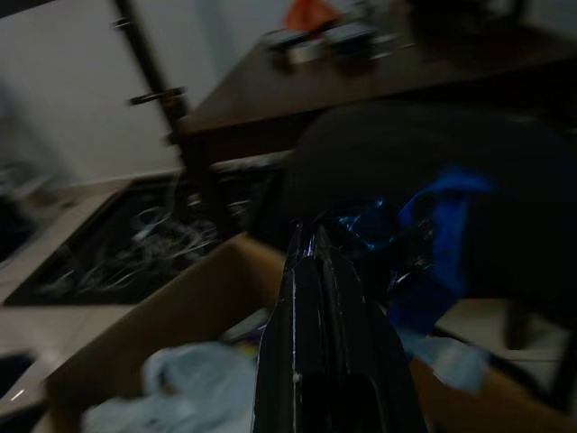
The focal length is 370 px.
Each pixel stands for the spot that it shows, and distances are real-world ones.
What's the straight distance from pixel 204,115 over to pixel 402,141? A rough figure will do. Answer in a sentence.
From pixel 204,115 to pixel 402,141 it is 18 inches.

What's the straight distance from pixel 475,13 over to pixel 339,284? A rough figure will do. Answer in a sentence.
From pixel 475,13 to pixel 339,284 it is 40 inches.

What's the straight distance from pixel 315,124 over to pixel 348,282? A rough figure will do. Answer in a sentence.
From pixel 315,124 to pixel 348,282 it is 19 inches.

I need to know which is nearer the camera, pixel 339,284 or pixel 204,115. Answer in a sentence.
Measured from the camera, the closer of pixel 339,284 and pixel 204,115 is pixel 339,284.

